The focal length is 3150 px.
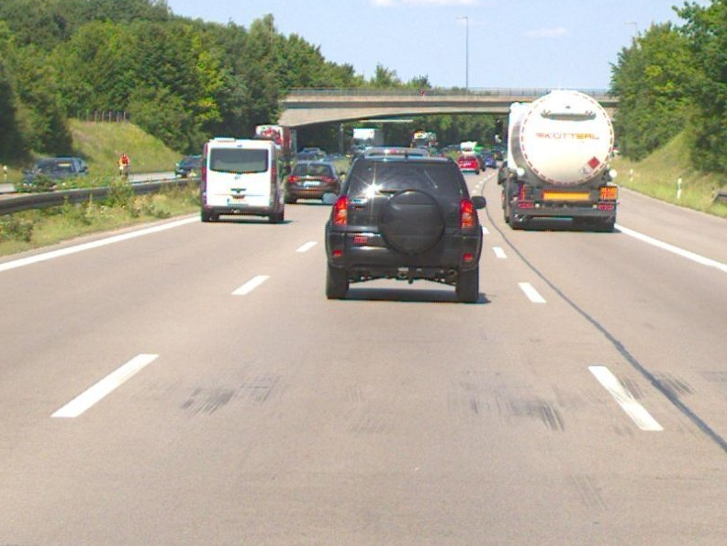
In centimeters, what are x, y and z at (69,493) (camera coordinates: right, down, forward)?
(-131, 97, 1406)

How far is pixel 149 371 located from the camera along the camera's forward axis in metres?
21.7

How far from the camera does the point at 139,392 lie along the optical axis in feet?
65.8

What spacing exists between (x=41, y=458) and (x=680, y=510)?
3533mm

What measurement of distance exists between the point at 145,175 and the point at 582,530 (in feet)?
216

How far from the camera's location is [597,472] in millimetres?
15508

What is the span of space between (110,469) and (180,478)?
550 millimetres

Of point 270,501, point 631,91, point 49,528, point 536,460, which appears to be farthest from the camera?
point 631,91

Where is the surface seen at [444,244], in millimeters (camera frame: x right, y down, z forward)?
(877, -302, 34116)

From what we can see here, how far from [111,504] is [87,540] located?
1348 millimetres

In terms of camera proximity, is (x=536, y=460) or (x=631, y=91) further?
(x=631, y=91)

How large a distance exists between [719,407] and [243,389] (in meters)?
3.05

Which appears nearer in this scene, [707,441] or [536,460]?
[536,460]

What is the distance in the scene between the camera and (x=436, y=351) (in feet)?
81.1

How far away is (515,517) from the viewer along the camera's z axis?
43.9 feet

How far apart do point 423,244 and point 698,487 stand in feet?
62.9

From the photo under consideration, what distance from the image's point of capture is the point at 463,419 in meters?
18.4

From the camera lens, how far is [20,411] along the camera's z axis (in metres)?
18.2

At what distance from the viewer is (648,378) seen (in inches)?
880

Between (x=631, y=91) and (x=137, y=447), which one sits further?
(x=631, y=91)

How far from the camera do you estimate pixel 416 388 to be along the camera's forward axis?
20.7m

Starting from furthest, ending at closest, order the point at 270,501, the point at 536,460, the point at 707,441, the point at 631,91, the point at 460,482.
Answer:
the point at 631,91
the point at 707,441
the point at 536,460
the point at 460,482
the point at 270,501

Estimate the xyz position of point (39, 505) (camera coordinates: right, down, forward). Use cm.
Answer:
(-138, 98, 1348)
